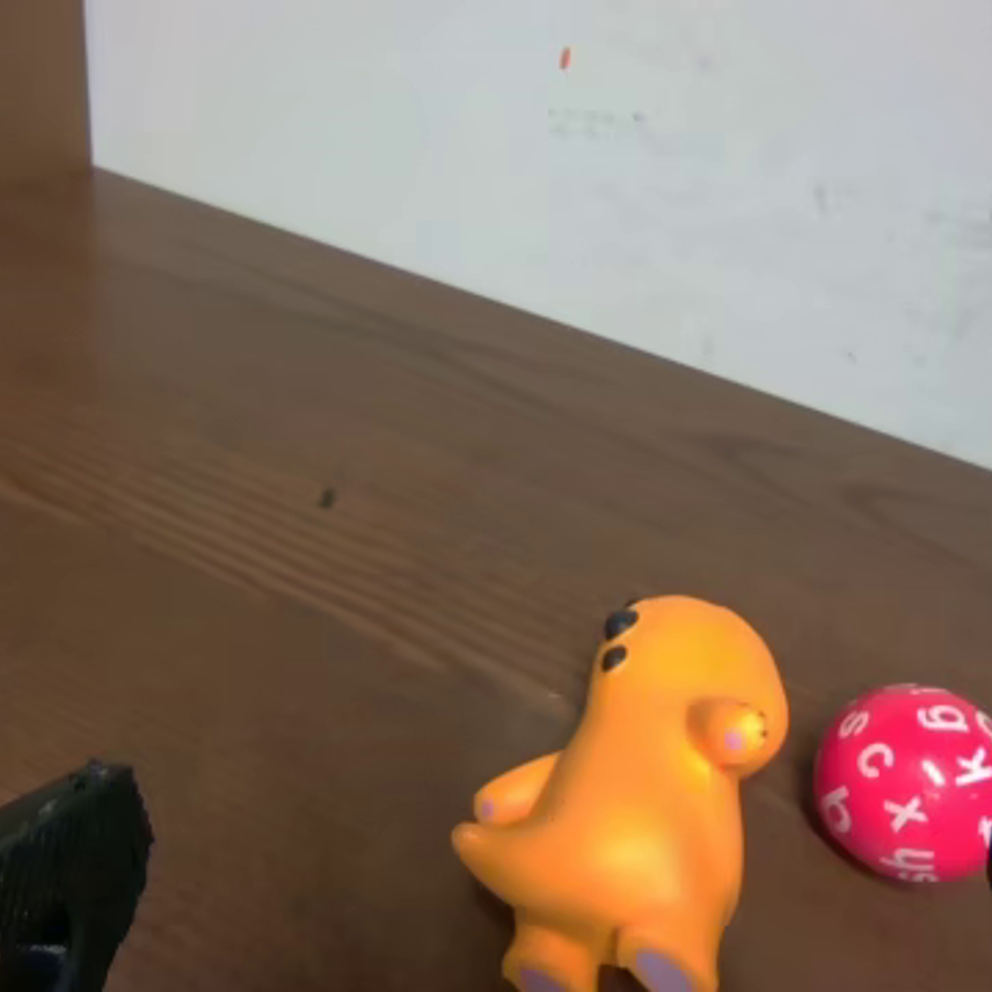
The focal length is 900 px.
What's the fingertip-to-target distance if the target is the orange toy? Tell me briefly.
Approximately 0.137 meters.
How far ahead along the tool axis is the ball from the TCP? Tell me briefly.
Around 0.146 meters forward.
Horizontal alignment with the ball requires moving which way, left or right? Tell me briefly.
Right, I think.
